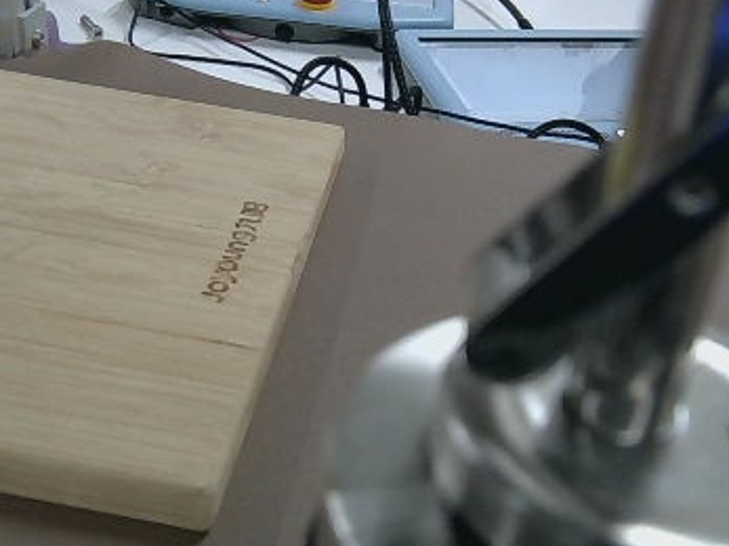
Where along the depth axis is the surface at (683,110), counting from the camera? about 13.8 cm
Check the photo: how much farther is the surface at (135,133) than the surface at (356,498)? about 27.5 cm
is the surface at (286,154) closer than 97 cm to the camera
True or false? true
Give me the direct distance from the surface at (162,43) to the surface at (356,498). about 72.6 cm
